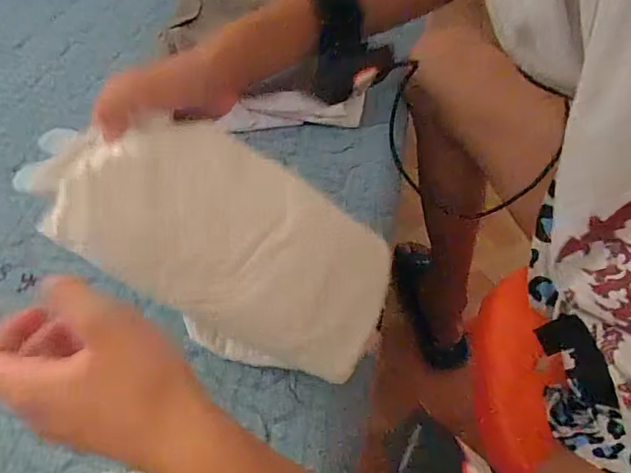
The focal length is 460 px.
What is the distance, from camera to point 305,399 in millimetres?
378

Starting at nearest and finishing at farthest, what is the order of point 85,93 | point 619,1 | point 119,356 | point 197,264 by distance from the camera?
point 119,356 < point 619,1 < point 197,264 < point 85,93

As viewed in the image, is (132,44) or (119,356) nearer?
(119,356)

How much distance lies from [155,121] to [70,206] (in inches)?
3.41

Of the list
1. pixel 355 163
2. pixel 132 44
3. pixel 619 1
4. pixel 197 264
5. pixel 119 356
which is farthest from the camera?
pixel 132 44

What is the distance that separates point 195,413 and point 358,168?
403 mm

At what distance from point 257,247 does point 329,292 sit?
65 mm

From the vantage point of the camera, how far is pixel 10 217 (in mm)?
482

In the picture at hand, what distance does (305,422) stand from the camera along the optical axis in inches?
14.40

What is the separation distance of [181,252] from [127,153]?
0.081 metres

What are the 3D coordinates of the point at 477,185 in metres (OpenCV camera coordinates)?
(0.203, -0.064, 0.579)

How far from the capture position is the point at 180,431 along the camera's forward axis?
0.194m

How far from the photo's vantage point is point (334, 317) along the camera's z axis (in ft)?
1.146

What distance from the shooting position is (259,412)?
36.6 cm

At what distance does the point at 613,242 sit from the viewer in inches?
12.05

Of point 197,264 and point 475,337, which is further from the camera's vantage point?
point 475,337

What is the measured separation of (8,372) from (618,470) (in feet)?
1.337

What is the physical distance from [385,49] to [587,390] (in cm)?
38.2

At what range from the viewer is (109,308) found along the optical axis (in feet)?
0.696

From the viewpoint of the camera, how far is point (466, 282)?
59.3 cm

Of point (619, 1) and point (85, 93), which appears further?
point (85, 93)

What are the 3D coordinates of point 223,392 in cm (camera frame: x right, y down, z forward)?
(-7.6, 12.8, 37.6)

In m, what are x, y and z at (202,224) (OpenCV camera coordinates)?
(-0.081, -0.009, 0.328)
